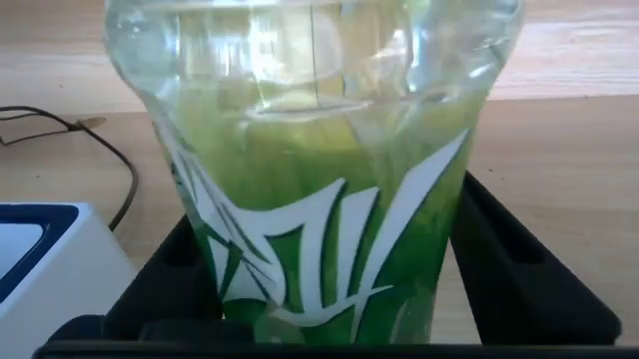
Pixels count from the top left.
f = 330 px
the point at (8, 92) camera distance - 0.467 m.
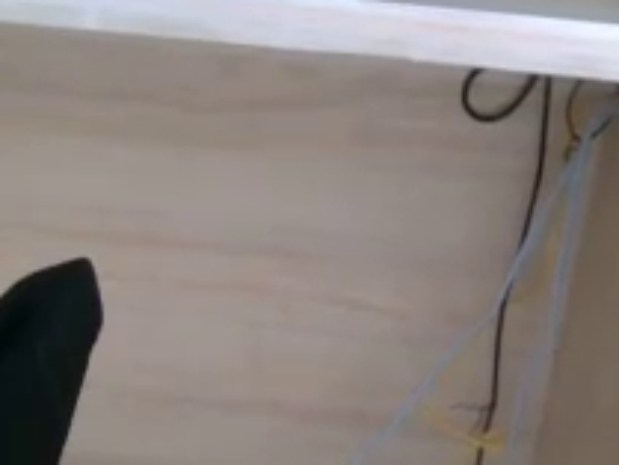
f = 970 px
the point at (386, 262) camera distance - 0.915 m.
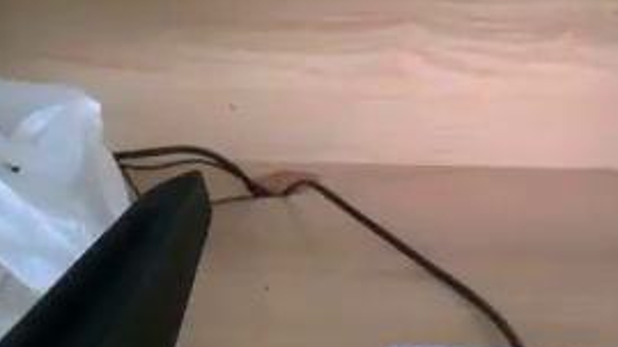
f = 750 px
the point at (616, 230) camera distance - 0.381 m.
